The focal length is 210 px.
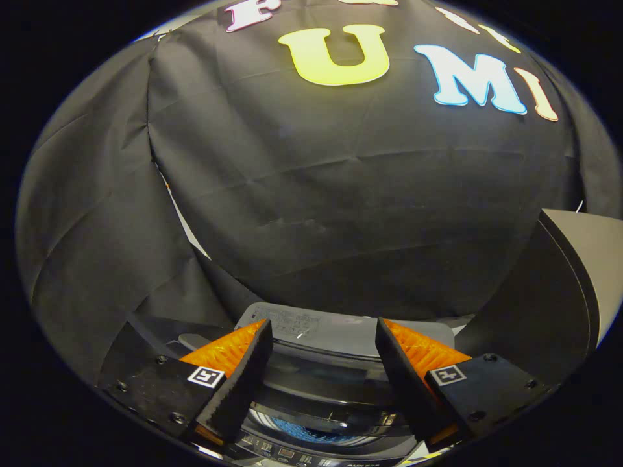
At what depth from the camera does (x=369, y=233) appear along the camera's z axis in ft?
1.727

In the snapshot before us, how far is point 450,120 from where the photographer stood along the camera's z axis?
0.337m

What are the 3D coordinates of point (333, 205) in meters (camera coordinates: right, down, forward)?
(0.052, -0.077, 0.509)

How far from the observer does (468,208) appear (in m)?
0.433

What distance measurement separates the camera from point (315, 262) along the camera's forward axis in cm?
60.2

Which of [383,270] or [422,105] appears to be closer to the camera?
[422,105]

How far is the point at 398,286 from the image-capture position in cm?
60.6

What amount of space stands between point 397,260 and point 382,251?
0.059 m

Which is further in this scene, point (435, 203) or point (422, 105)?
point (435, 203)

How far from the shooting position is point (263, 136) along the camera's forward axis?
1.448 feet

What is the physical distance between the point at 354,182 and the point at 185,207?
469 mm

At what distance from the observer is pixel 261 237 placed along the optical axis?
586 millimetres

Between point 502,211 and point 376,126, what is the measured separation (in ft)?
1.413

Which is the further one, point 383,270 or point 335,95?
point 383,270

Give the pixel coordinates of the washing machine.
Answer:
(322,414)

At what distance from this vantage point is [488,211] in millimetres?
420

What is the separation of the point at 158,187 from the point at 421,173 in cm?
67.7

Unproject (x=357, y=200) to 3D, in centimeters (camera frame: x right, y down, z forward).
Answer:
(10.9, -9.0, 49.0)
